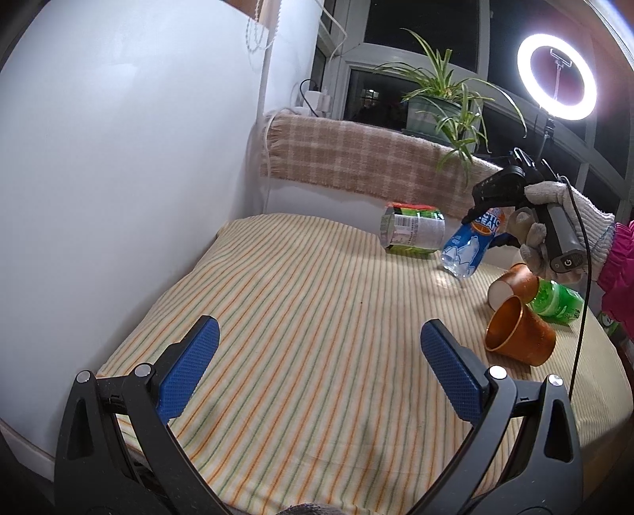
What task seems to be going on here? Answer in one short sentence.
Someone seems to be using a hand-held gripper to pick up or move a plastic bottle.

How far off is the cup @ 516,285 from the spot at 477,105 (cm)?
Measured in 3D, the distance from the spot at 477,105 to the cup @ 516,285 is 43.5cm.

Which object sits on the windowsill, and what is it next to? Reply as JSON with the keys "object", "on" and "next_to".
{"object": "potted plant", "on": "windowsill", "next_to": "window"}

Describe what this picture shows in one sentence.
A wide-angle view shows black gripper jaws with blue pads in front of a striped cloth surface holding brown cups, a can and bottles, with a gloved hand, a lit ring light and a potted plant by a dark window.

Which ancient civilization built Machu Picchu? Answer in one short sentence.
Machu Picchu was built by the Inca.

